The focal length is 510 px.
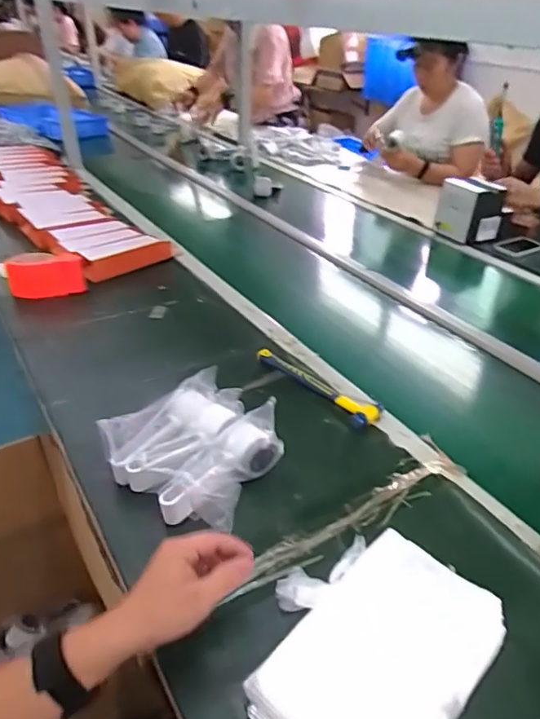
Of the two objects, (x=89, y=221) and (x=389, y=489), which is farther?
(x=89, y=221)

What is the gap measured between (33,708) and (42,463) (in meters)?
0.539

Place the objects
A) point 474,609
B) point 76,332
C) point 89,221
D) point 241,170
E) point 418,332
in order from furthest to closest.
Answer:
point 418,332, point 241,170, point 89,221, point 76,332, point 474,609

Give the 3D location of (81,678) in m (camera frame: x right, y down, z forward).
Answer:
(-0.150, 0.256, 0.403)

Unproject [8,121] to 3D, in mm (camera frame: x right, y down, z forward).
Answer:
(-1065, -967, 2209)

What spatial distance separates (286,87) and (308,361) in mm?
2030

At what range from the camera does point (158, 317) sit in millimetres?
1029

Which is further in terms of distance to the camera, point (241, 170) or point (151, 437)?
point (241, 170)

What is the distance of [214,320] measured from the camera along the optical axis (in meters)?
1.024

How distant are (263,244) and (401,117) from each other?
2.486 ft

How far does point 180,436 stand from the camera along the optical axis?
2.161ft

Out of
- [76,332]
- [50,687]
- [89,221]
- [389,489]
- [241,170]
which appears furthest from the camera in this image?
[241,170]

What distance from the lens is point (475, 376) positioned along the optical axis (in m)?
2.251

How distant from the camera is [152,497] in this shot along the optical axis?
68.0cm

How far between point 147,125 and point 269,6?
6.119ft

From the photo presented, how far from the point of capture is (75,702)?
0.401 meters

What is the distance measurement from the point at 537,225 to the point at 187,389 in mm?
1255

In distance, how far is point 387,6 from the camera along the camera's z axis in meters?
0.568

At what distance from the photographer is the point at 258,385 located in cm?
84.3

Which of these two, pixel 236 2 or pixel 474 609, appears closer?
pixel 474 609

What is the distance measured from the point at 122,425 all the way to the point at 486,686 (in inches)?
19.19

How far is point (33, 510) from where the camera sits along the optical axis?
922mm

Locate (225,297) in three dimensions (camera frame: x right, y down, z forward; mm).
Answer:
(-96, -133, 1140)
